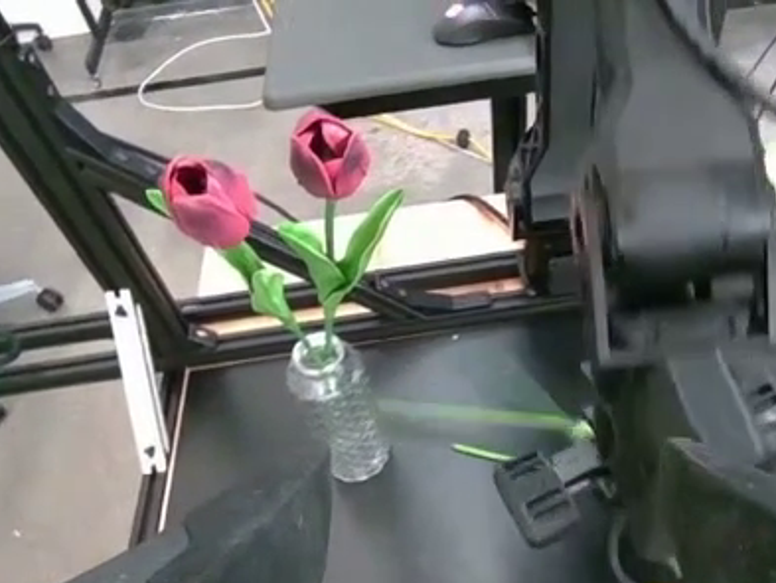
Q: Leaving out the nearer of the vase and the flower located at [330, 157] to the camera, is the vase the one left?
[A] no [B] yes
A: B
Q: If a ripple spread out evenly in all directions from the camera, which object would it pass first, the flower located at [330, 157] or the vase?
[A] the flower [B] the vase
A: A
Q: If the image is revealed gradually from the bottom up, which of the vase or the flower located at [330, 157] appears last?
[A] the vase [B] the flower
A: B
